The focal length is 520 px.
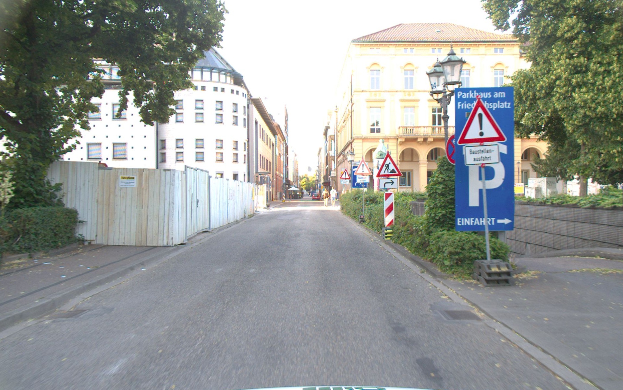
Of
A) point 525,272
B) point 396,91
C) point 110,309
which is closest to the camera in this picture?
point 110,309

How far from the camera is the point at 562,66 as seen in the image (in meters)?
20.7

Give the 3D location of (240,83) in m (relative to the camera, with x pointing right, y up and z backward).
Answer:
(-8.74, 11.87, -60.41)

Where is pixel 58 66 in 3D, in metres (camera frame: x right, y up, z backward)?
(-7.17, 3.32, -14.57)

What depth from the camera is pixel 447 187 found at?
1094 centimetres

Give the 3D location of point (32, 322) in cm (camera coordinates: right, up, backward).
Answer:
(-349, -153, -645)

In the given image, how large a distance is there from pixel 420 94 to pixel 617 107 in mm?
40867

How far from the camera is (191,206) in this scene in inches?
660

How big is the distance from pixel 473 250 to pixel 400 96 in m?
51.9

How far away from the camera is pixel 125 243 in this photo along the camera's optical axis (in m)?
14.2

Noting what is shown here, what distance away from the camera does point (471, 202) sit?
9803 millimetres

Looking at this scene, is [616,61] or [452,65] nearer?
[452,65]

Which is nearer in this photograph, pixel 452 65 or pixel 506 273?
pixel 506 273

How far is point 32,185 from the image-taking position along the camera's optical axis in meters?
13.1

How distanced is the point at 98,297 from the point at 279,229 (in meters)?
13.1

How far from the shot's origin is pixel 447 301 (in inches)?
297

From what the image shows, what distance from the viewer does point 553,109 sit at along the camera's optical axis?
70.5ft

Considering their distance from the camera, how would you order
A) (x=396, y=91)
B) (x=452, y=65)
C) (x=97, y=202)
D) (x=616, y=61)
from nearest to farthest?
(x=452, y=65), (x=97, y=202), (x=616, y=61), (x=396, y=91)

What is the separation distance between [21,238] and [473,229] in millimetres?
9482

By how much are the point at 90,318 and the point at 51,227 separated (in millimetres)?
6406

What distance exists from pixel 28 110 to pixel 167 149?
3913cm

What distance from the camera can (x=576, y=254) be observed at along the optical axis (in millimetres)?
13026

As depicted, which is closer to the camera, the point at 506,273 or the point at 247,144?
the point at 506,273
